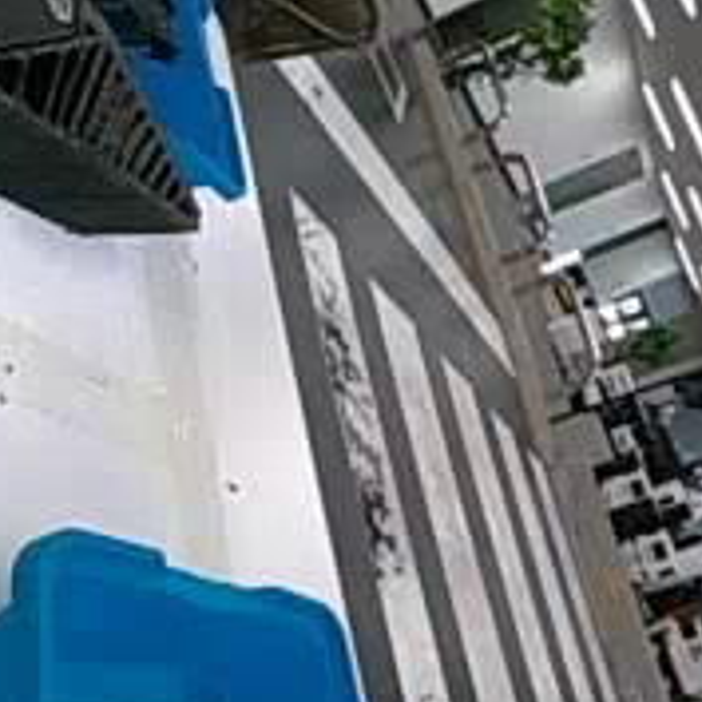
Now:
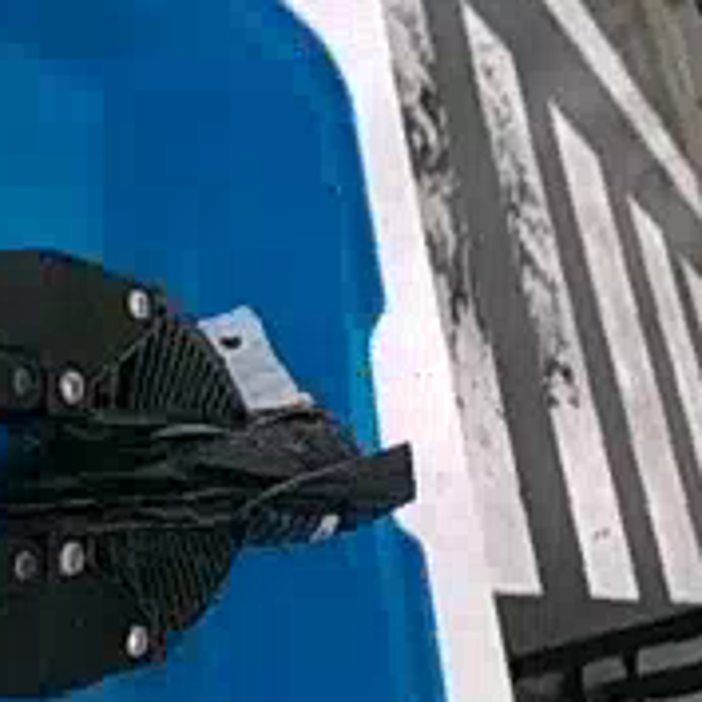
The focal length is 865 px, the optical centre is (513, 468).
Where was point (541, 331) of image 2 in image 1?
[367, 504]
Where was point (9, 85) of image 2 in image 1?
[130, 694]
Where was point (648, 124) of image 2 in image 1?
[455, 281]
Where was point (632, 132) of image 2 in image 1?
[442, 290]
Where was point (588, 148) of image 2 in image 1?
[404, 315]
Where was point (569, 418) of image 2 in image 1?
[394, 588]
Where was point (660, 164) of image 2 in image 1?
[468, 319]
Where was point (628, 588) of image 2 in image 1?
out of view
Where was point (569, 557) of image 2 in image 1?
out of view
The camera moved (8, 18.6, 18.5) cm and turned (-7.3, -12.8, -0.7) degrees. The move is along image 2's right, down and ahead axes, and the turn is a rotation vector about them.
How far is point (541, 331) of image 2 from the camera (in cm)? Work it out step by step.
Match in image 1: (367, 504)
Lens distortion: small
With the camera's turn undone = (367, 504) rotated by (7.3, 12.8, 0.7) degrees = (562, 393)
Shift in y = 393 - 331 = 62 px
Pixels from centre = 393 - 468 = -75 px
Depth = (focal length * move down - pixels from centre * move ahead) / shift = (865 * 18.6 - (-75) * 18.5) / 62 = (16089 - (-1387.5)) / 62 = 17476.5 / 62 = 281.9 cm
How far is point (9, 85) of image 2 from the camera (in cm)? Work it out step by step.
Match in image 1: (130, 694)
Lens distortion: small
With the camera's turn undone = (130, 694) rotated by (7.3, 12.8, 0.7) degrees = (348, 565)
Shift in y = 565 - 85 = 480 px
Pixels from centre = 565 - 468 = 97 px
Depth = (focal length * move down - pixels from centre * move ahead) / shift = (865 * 18.6 - 97 * 18.5) / 480 = (16089 - 1794.5) / 480 = 14294.5 / 480 = 29.8 cm
